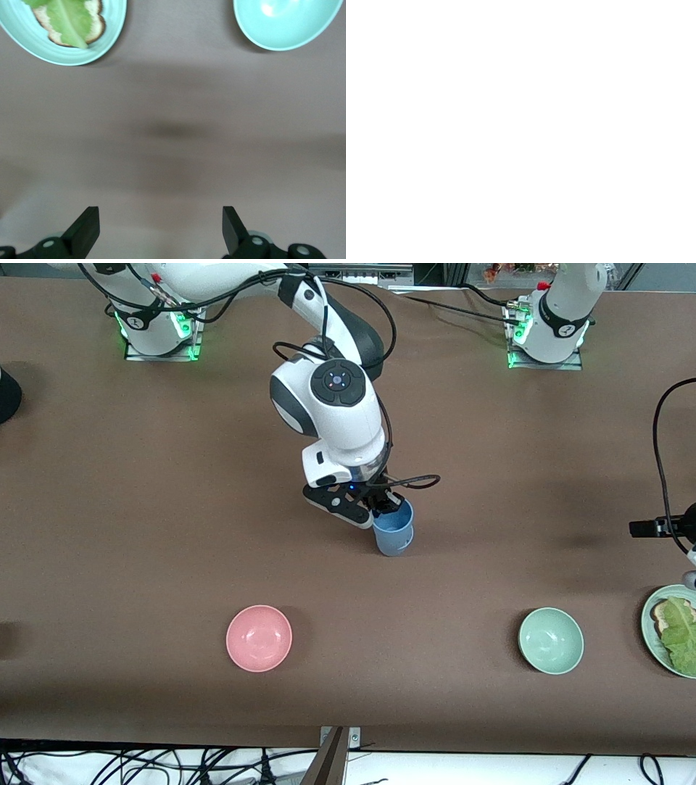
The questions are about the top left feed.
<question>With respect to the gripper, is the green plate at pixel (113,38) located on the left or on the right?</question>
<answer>Looks like left.</answer>
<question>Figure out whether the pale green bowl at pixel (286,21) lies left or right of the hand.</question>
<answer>Easy: right.</answer>
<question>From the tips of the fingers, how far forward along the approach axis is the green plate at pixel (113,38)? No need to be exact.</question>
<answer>17 cm in the pointing direction.</answer>
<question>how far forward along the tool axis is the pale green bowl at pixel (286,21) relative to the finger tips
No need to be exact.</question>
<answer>It's 16 cm.</answer>
